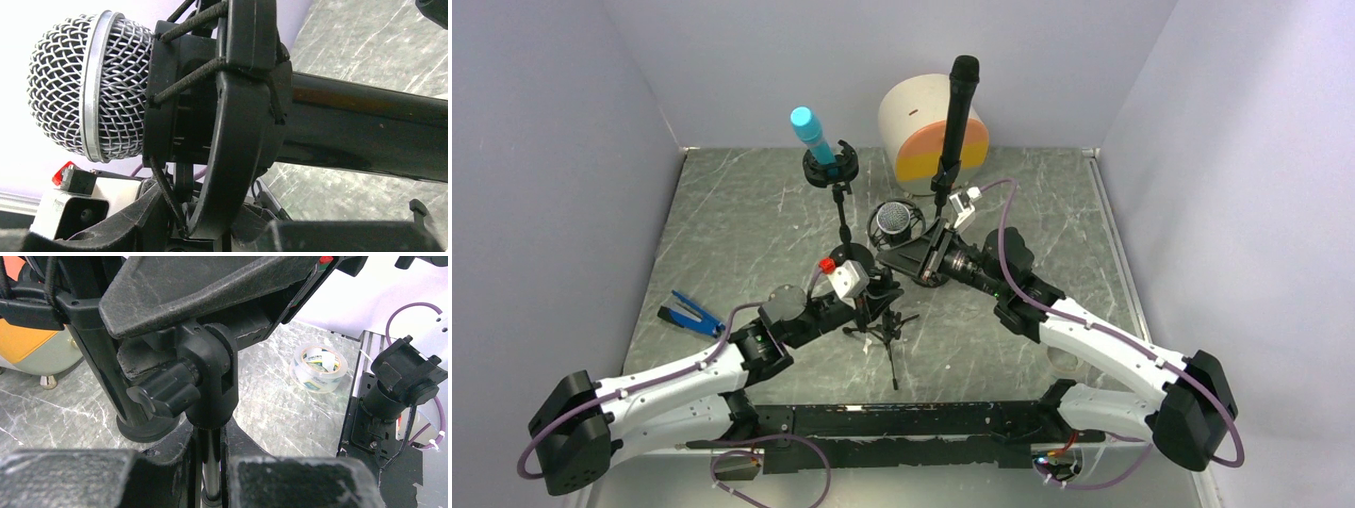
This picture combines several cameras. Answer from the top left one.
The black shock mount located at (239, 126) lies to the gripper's right.
